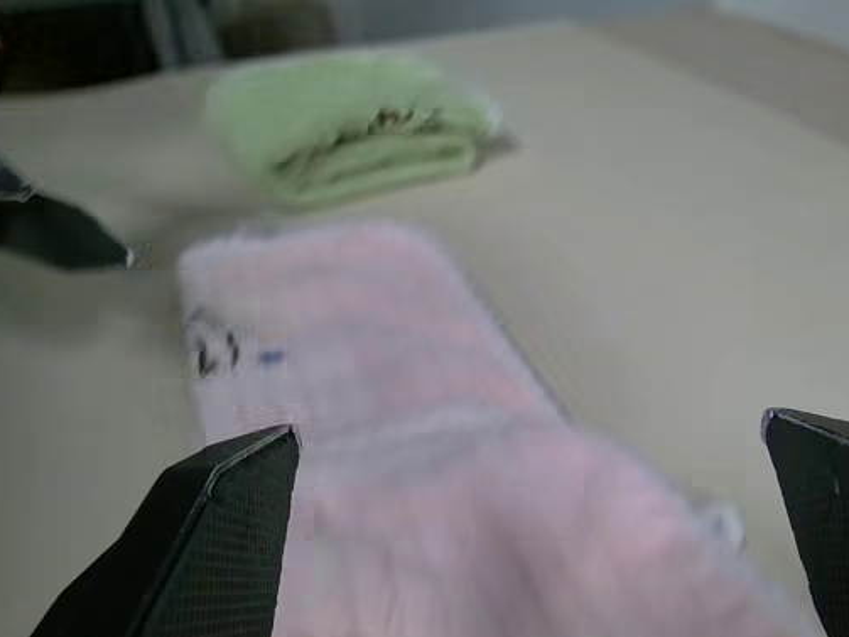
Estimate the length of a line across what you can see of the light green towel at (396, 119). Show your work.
Physical span ≈ 16.1 cm
Opposite edges: (229, 144), (491, 106)
Span in the image = sqrt((491 - 229)^2 + (144 - 106)^2) = 265 px
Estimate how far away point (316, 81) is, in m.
0.416
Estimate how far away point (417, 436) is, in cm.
24.7
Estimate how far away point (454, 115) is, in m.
0.402
